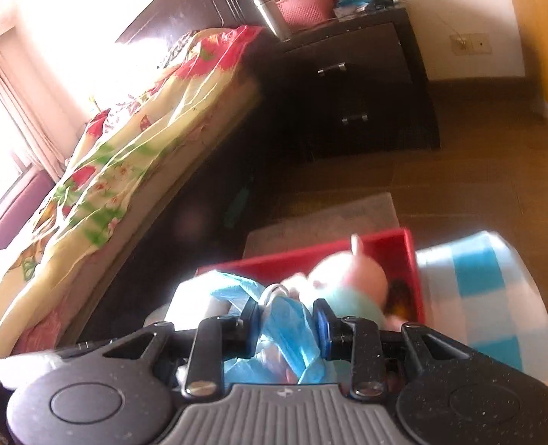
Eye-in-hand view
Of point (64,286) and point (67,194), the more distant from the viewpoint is point (67,194).
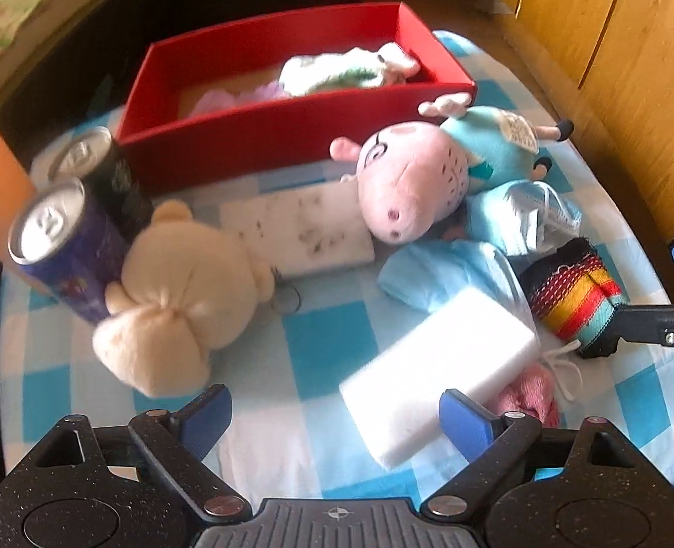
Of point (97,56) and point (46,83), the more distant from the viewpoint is point (97,56).
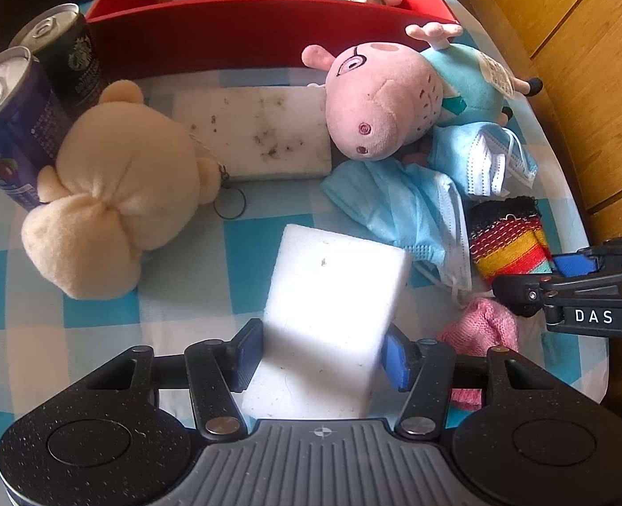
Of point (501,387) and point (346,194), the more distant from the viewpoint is point (346,194).
